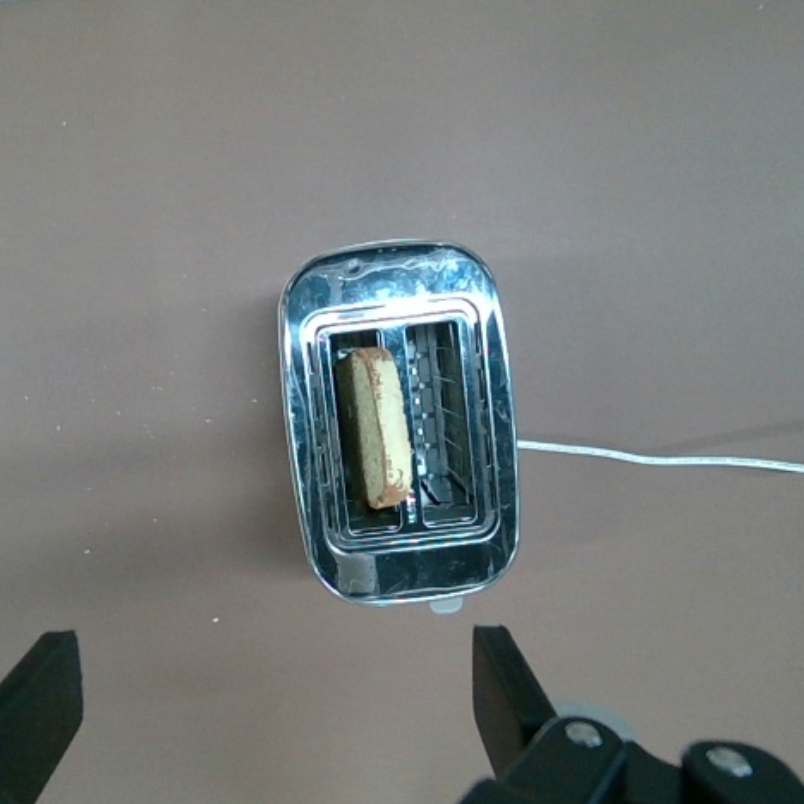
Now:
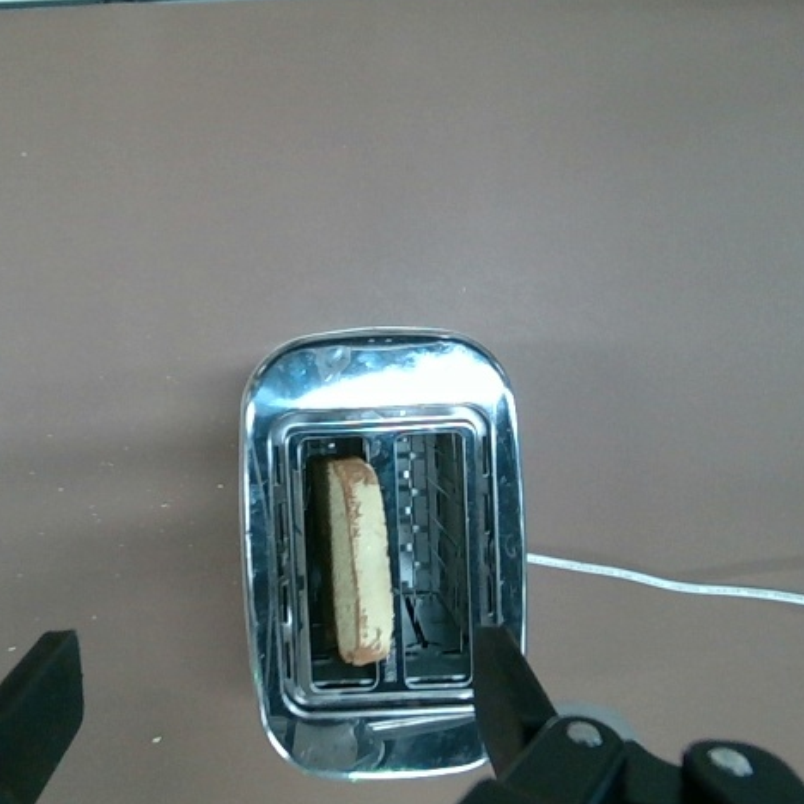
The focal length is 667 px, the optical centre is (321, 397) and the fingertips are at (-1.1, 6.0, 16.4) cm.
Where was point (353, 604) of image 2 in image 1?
[379, 454]
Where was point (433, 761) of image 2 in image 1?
[450, 584]
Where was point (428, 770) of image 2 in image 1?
[446, 590]
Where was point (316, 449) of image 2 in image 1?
[340, 344]
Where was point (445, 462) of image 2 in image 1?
[446, 354]
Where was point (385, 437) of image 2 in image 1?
[396, 327]
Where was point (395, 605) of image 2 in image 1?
[412, 462]
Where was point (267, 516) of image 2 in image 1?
[305, 397]
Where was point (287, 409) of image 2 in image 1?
[315, 310]
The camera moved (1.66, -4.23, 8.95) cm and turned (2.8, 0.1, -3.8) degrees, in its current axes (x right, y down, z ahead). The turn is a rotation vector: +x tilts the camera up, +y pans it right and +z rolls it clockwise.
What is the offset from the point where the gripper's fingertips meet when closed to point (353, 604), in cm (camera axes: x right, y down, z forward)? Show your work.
In image 1: (379, 454)
Lens distortion: small
With the camera's turn undone = (379, 454) rotated by (-2.8, -0.1, 3.8) degrees = (373, 491)
Shift in y = 491 − 604 = -113 px
Pixels from centre = 491 − 397 = 94 px
Depth = (focal length × move down − pixels from centre × move ahead) / shift = (667 × (-4.23) − 94 × 8.95) / (-113) = (-2821.41 − 841.3) / (-113) = -3662.71 / (-113) = 32.4 cm
Right of the camera = (x − centre x) × depth / focal length = (353 − 321) × 32.4 / 667 = 1.6 cm
Down from the camera = (y − centre y) × depth / focal length = (604 − 397) × 32.4 / 667 = 10.1 cm
Offset = (right, down, depth) − fingertips = (1.6, 10.1, 32.4) − (-1.1, 6.0, 16.4) = (2.7, 4.1, 16.0) cm
Between the fingers? no
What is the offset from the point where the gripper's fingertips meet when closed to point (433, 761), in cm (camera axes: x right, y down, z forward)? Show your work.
In image 1: (450, 584)
Lens distortion: small
With the camera's turn undone = (450, 584) rotated by (-2.8, -0.1, 3.8) degrees = (437, 628)
Shift in y = 628 − 761 = -133 px
Pixels from centre = 628 − 397 = 231 px
Depth = (focal length × move down − pixels from centre × move ahead) / shift = (667 × (-4.23) − 231 × 8.95) / (-133) = (-2821.41 − 2067.45) / (-133) = -4888.86 / (-133) = 36.8 cm
Right of the camera ≈ 6.2 cm
Down from the camera ≈ 20.3 cm
Offset = (right, down, depth) − fingertips = (6.2, 20.3, 36.8) − (-1.1, 6.0, 16.4) = (7.3, 14.3, 20.4) cm
Between the fingers? no
